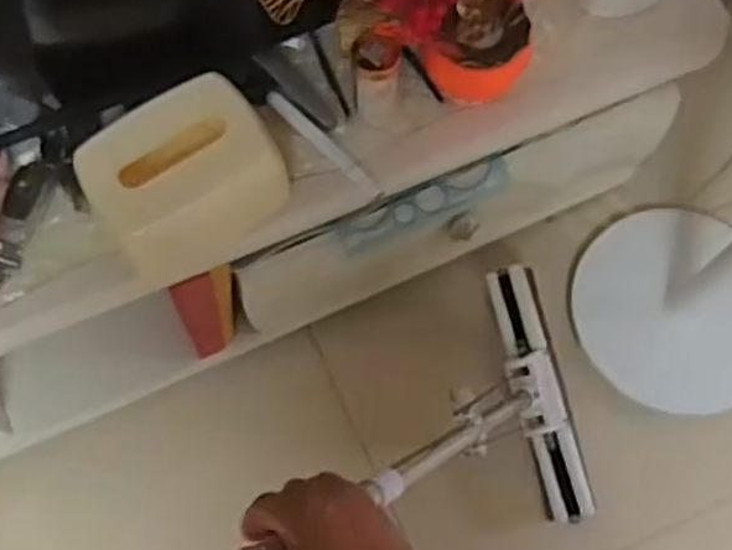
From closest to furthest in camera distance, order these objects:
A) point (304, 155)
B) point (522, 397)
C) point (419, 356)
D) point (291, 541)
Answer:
point (291, 541)
point (304, 155)
point (522, 397)
point (419, 356)

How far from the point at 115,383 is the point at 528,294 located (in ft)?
1.874

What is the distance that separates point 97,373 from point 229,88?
546 millimetres

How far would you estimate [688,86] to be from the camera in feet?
4.378

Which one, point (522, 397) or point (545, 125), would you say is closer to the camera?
point (545, 125)

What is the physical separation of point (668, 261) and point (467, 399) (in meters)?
0.436

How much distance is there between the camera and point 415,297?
1274 mm

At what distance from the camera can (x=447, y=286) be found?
127.4 centimetres

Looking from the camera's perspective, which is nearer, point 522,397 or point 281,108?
point 281,108

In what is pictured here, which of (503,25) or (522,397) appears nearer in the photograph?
(503,25)

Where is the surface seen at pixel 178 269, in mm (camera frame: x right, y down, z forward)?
(-181, -5, 843)

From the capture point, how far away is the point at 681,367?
1.253m

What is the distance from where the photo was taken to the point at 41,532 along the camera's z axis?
1.262 metres

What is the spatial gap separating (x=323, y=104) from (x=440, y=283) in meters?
0.462

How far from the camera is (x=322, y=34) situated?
2.912 feet

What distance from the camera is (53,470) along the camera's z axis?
1.258 meters

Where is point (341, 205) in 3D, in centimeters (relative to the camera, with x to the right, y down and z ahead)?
(-2.4, -6.7, 83.5)

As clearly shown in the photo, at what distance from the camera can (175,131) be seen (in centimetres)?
75.8

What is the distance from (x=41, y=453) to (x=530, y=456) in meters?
0.691

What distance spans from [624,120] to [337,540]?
76.8cm

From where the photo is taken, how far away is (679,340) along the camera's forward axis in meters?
1.249

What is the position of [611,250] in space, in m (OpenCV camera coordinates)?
(0.354, -0.035, 1.257)

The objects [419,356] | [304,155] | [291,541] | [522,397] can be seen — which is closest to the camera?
[291,541]
